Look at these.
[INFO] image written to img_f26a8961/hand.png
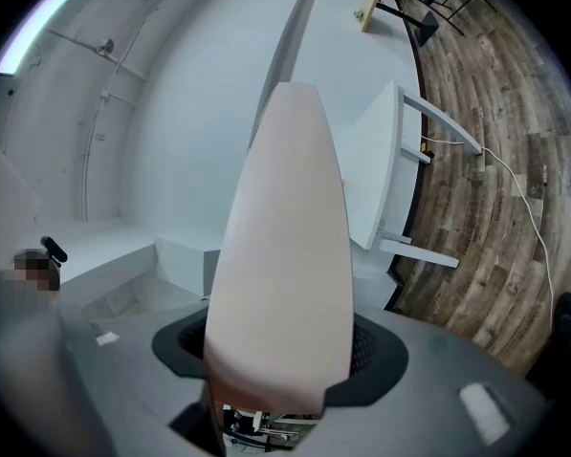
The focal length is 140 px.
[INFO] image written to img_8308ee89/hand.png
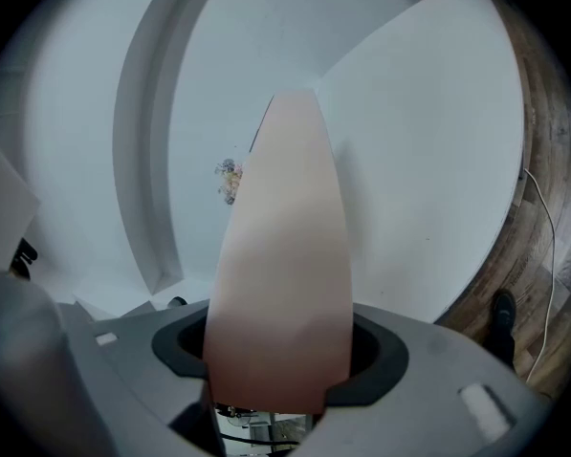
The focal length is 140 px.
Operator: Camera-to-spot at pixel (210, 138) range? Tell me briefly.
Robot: 18.9 inches from the camera.
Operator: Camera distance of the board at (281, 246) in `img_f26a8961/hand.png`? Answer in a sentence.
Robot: It's roughly 3.0 inches from the lens.
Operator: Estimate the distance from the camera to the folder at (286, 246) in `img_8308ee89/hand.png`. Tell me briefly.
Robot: Looks like 3.0 inches.
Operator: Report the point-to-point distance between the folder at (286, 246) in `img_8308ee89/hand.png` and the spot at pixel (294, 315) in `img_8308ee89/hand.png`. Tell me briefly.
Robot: 1.4 inches
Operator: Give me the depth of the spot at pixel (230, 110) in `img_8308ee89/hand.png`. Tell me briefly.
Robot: 17.5 inches from the camera.
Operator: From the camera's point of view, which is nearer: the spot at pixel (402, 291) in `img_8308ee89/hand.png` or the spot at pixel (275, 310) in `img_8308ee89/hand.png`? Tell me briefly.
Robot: The spot at pixel (275, 310) in `img_8308ee89/hand.png`, I think.
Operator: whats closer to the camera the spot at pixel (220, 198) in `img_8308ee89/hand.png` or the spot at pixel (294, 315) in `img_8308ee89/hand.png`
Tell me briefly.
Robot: The spot at pixel (294, 315) in `img_8308ee89/hand.png`, I think.
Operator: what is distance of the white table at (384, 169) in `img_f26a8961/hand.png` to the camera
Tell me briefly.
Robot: Roughly 19.9 inches from the viewpoint.
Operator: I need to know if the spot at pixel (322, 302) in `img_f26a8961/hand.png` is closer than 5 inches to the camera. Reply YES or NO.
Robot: YES
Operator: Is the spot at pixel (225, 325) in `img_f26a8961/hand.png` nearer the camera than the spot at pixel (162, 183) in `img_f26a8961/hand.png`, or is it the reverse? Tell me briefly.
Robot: The spot at pixel (225, 325) in `img_f26a8961/hand.png`, I think.
